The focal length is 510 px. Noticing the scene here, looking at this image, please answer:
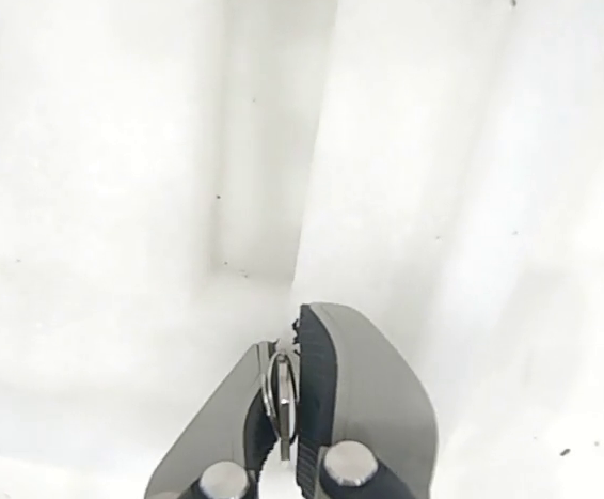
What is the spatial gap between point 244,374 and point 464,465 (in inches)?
4.77

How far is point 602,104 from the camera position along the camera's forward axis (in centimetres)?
13.5

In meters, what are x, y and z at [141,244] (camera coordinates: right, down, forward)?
(-0.041, -0.001, 0.131)

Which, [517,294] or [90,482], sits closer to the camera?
[517,294]

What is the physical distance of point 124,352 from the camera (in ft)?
0.488

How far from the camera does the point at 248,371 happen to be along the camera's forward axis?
0.113 meters

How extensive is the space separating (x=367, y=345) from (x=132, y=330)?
2.91 inches

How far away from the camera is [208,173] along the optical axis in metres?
0.125

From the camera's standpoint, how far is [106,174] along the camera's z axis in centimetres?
12.5

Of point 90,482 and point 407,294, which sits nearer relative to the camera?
point 407,294

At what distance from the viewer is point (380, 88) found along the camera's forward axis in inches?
4.40

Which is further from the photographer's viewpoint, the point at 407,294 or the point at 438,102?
the point at 407,294

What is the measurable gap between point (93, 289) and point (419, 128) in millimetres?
94

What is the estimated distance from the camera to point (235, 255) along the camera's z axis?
0.134 meters

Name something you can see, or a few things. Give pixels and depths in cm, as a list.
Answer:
- small silver key (284, 398): 10.6 cm

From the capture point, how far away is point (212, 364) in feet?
0.481

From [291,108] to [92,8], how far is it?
0.148ft

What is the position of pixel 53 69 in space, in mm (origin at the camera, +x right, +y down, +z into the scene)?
(-54, -39, 117)
